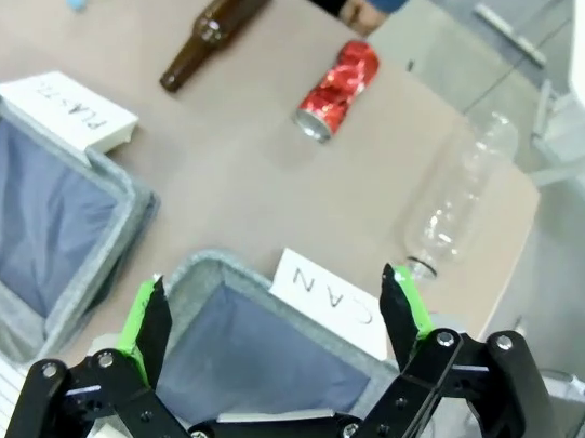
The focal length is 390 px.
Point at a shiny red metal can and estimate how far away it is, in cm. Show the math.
Pixel: (319, 116)
Edges: (322, 78), (353, 100)
Apparent span = sqrt((353 - 322)^2 + (100 - 78)^2) = 38 px
Physical span: about 4.3 cm
Distance = focal length * physical span / apparent span = 390 * 4.3 / 38 = 44.1 cm
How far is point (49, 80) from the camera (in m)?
0.385
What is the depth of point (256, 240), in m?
0.436
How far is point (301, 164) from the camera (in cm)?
45.7
